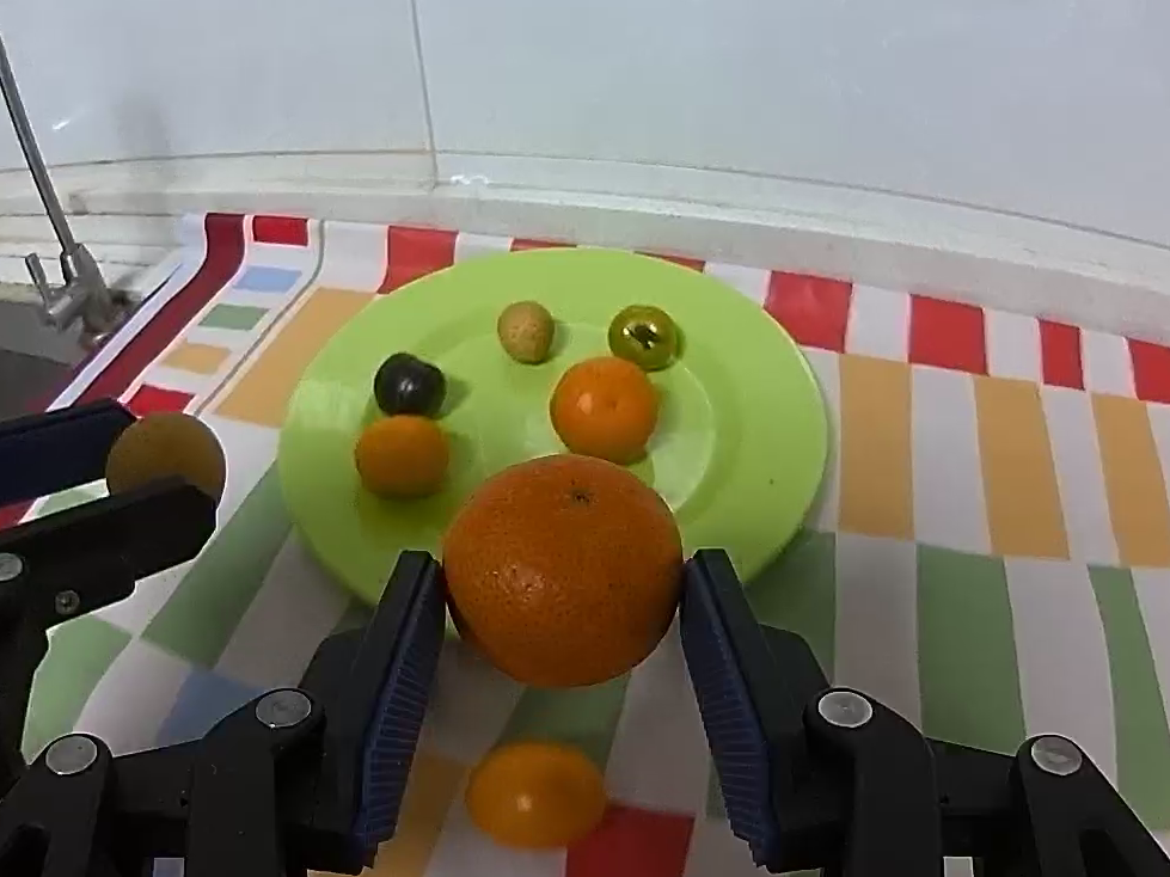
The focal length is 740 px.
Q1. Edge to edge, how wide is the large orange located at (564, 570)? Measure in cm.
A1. 3.8 cm

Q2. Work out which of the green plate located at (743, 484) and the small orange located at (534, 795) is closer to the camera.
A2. the small orange

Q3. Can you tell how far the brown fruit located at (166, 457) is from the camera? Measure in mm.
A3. 136 mm

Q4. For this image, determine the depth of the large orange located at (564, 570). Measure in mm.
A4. 107 mm

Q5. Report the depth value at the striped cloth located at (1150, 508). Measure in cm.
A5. 24.6 cm

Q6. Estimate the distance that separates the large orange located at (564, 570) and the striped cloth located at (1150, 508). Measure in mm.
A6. 296 mm

